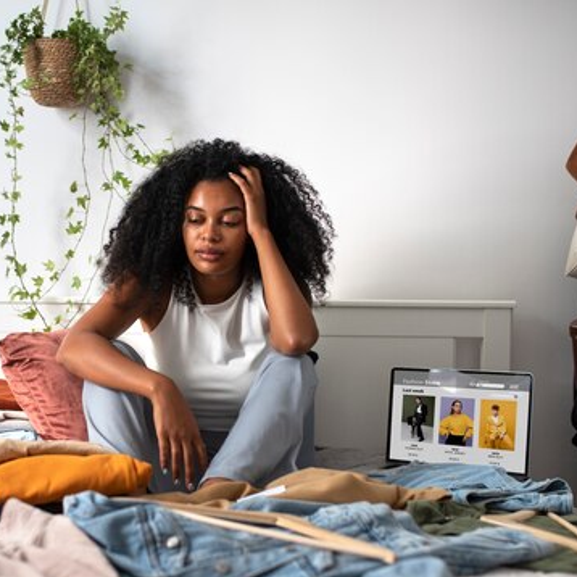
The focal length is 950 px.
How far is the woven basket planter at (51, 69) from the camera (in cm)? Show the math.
Endpoints: (51, 37), (51, 108)
True size ~ 19.4 cm
Size in the image = 108 - 37 = 71 px
Depth = focal length * true size / size in the image = 950 * 19.4 / 71 = 259.6 cm
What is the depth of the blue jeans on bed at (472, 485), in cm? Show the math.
Endpoints: (369, 471), (573, 507)
True size ~ 36.6 cm
Size in the image = sqrt((573 - 369)**2 + (507 - 471)**2) = 207 px
Depth = focal length * true size / size in the image = 950 * 36.6 / 207 = 168.0 cm
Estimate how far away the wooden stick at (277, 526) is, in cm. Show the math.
Endpoints: (126, 498), (396, 555)
True size ~ 34.8 cm
Size in the image = sqrt((396 - 126)**2 + (555 - 498)**2) = 276 px
Depth = focal length * true size / size in the image = 950 * 34.8 / 276 = 119.8 cm
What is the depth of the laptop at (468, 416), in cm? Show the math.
Endpoints: (387, 422), (530, 422)
True size ~ 34.3 cm
Size in the image = 530 - 387 = 143 px
Depth = focal length * true size / size in the image = 950 * 34.3 / 143 = 227.9 cm
